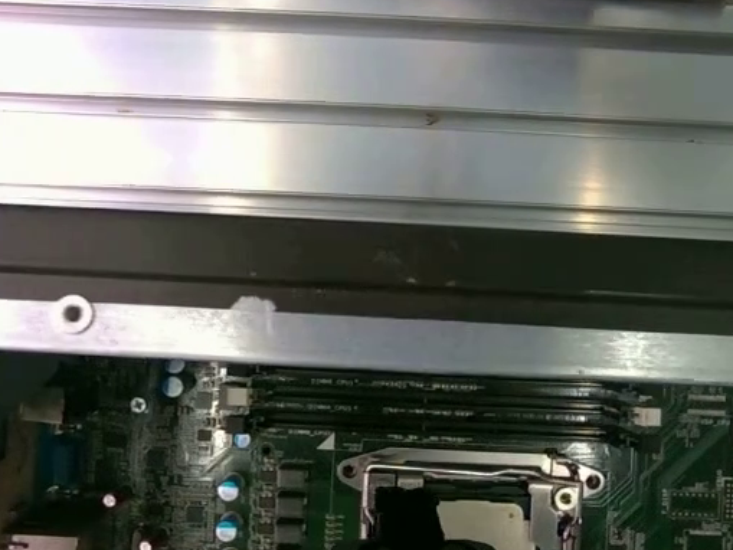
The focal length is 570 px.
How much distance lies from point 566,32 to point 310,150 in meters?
0.12

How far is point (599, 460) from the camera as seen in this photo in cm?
21.7

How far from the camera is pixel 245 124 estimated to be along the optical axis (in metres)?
0.25

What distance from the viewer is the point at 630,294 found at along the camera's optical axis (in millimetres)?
71

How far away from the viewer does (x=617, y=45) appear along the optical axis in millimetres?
253

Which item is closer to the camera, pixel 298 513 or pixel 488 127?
pixel 298 513

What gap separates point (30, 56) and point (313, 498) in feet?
0.74

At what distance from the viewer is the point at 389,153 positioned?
0.26m

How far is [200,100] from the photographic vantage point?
0.25m

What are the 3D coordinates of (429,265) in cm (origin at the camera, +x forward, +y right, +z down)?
(7.1, 0.8, -0.1)

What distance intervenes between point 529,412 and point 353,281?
0.17 metres

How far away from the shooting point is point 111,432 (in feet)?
0.71

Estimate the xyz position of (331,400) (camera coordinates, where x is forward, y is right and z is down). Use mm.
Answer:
(217, -13, 48)

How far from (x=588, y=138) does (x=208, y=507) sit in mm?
222

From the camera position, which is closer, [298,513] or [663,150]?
[298,513]

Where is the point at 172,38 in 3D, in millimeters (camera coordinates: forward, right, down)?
(253, -85, -104)

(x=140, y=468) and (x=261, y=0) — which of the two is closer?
(x=140, y=468)

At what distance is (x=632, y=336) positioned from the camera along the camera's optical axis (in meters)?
0.07

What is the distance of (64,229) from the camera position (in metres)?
0.07
